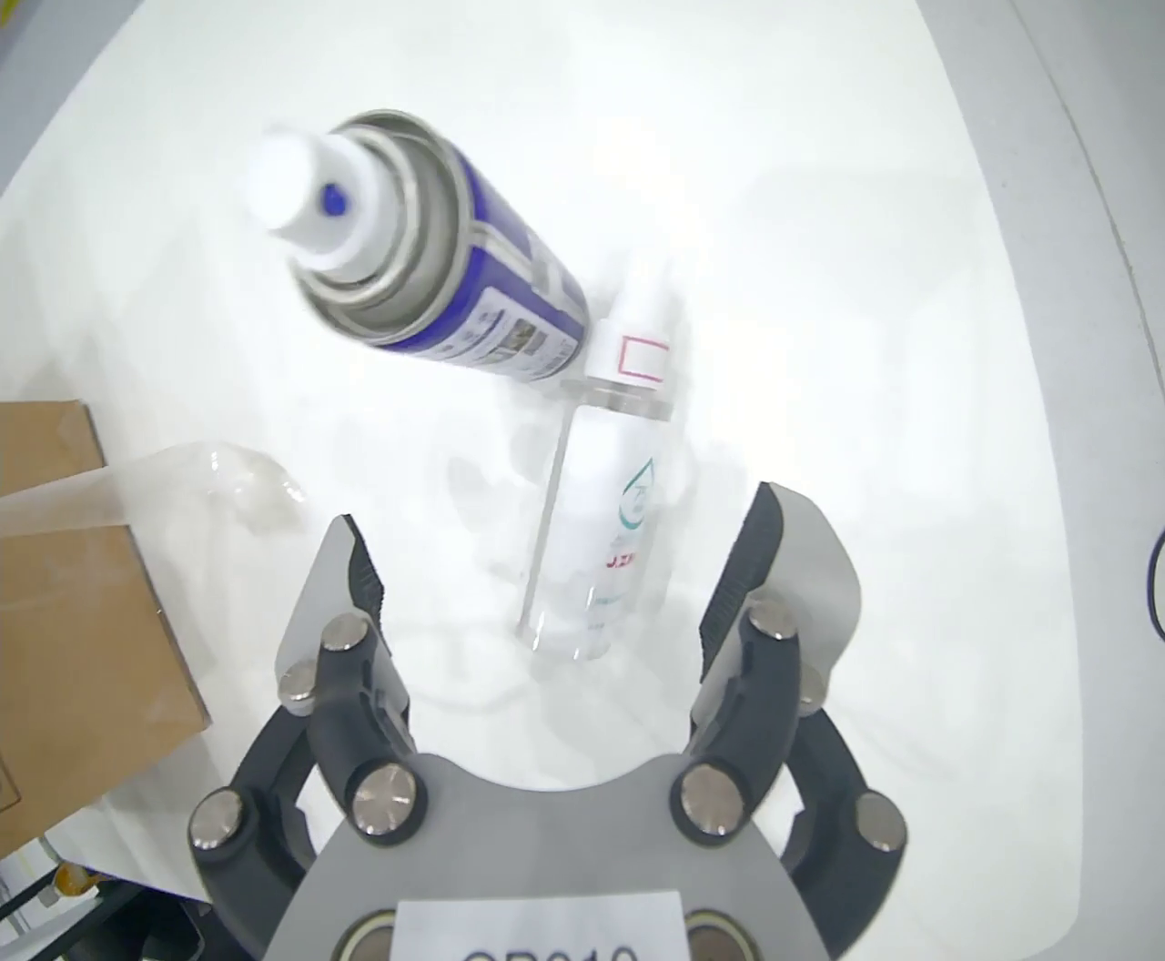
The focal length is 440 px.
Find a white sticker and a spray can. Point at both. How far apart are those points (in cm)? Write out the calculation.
White sticker: pixel (546, 928), depth: about 4.6 cm
Spray can: pixel (508, 338), depth: about 11.6 cm
Offset across the image: about 8.7 cm
Depth offset = 11.6 - 4.6 = 7.0 cm
Straight-line distance = sqrt(offset across the image^2 + depth offset^2) = sqrt(8.7^2 + 7.0^2) = 11.2 cm
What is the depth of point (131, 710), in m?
0.255
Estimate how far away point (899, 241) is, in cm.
13.7
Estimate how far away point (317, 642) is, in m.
0.085
